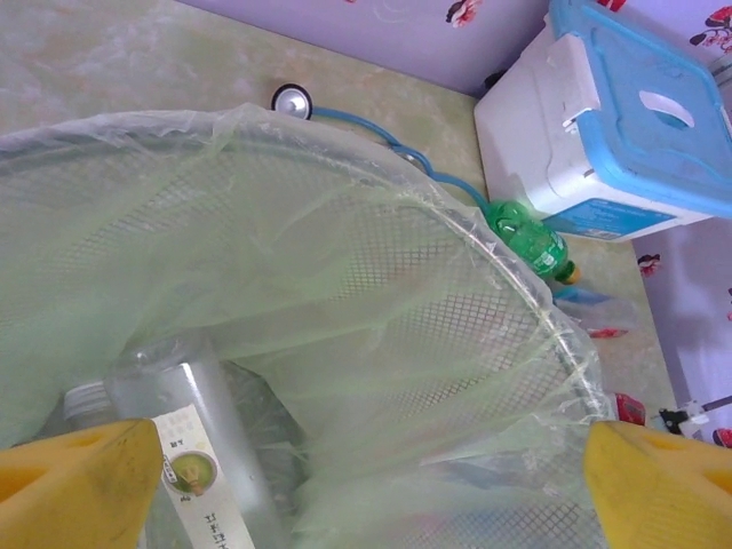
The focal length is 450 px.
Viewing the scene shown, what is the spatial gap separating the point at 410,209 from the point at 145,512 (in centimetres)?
11.0

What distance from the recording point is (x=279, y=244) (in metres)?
0.176

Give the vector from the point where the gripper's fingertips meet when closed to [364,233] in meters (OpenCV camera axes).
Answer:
(-0.002, -0.044, 0.068)

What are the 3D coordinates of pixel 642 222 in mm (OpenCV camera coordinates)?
(378, -71, 610)

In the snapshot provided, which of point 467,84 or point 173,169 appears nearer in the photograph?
point 173,169

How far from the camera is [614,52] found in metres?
0.511

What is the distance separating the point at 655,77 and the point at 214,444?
24.73 inches

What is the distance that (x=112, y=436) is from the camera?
8.0 cm

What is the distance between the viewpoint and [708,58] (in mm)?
668

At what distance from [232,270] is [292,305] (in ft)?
0.144

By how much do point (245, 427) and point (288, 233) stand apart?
23.9 cm

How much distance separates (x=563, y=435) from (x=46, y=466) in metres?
0.166

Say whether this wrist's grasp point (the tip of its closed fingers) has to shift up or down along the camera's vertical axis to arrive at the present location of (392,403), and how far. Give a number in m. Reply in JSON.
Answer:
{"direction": "down", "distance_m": 0.040}

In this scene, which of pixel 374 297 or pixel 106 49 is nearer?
pixel 374 297

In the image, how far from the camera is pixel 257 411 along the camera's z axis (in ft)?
1.177

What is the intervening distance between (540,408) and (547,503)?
0.043 metres

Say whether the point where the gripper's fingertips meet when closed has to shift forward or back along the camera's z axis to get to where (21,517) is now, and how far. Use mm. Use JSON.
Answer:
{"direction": "back", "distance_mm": 37}

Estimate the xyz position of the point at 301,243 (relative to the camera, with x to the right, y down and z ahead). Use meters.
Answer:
(-0.025, -0.012, 0.174)

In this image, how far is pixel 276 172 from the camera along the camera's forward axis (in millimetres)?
136

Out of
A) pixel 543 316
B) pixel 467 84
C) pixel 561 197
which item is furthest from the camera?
pixel 467 84

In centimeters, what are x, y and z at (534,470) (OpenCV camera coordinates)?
(7.0, 8.1, 18.5)

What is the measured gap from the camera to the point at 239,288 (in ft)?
0.731

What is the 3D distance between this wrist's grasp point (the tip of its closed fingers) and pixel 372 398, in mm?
163

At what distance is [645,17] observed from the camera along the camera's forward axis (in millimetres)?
580

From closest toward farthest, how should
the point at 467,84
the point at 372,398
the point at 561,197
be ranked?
the point at 372,398 → the point at 561,197 → the point at 467,84

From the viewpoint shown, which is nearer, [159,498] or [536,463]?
[536,463]

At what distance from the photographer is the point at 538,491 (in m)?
0.185
